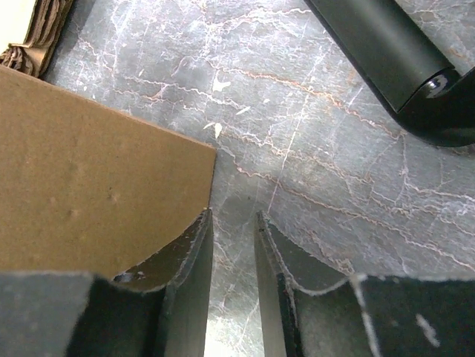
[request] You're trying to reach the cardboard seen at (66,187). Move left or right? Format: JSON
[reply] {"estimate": "left"}
